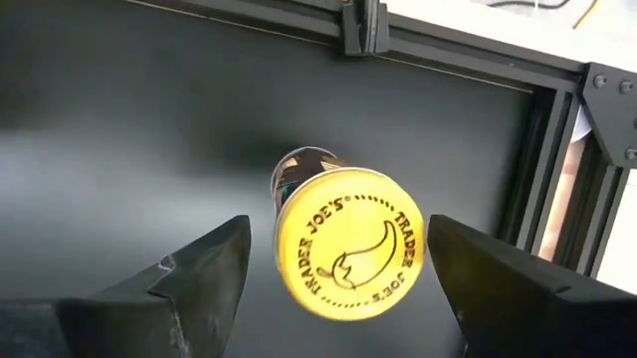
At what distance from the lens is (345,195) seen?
99 mm

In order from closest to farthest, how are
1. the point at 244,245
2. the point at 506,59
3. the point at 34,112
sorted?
1. the point at 244,245
2. the point at 34,112
3. the point at 506,59

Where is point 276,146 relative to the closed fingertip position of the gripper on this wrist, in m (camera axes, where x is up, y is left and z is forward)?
(0.038, 0.037, 0.091)

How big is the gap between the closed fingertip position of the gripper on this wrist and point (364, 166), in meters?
0.107

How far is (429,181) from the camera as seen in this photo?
0.220 meters

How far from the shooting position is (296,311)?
22.0cm

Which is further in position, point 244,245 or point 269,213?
point 269,213

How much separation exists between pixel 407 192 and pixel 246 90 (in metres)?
0.122

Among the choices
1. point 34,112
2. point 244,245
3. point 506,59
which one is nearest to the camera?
point 244,245

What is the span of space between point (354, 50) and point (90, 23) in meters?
0.144

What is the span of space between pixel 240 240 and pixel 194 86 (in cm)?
12.9

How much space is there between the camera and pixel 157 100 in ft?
0.609

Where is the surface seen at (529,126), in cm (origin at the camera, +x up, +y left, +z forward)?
(3.6, -14.6, 22.5)

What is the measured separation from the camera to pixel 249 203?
203mm

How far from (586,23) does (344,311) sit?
253 millimetres

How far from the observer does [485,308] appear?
0.078 m

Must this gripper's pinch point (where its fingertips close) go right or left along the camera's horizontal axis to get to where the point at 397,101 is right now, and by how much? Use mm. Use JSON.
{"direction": "right", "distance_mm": 40}

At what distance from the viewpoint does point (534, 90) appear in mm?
217

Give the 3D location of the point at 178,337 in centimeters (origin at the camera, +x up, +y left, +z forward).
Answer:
(-3.0, 2.6, 6.0)

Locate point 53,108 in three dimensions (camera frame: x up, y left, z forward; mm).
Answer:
(39, 147, 178)

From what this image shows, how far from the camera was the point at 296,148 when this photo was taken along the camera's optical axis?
0.664ft

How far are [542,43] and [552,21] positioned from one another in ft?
0.065

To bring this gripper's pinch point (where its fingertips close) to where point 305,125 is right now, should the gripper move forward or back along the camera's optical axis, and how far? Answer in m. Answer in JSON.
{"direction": "forward", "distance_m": 0.092}

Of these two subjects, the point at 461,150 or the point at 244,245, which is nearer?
the point at 244,245

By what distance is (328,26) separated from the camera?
18.0cm
